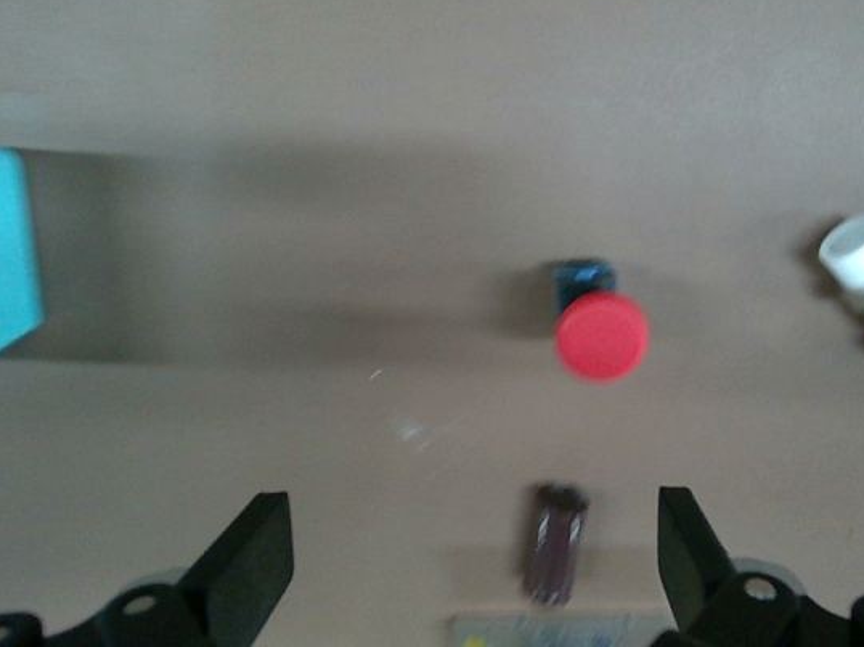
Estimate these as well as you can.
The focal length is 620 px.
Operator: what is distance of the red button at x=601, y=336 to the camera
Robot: It's about 26.4 cm away.
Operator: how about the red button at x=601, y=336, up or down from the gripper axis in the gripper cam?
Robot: Up.
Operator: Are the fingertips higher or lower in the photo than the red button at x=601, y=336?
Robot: The fingertips are lower in the photo.
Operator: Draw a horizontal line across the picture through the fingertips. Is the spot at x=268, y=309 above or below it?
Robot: The spot at x=268, y=309 appears above the fingertips in the picture.
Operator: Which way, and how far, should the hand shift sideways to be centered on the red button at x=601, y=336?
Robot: Roughly 4.6 cm right.
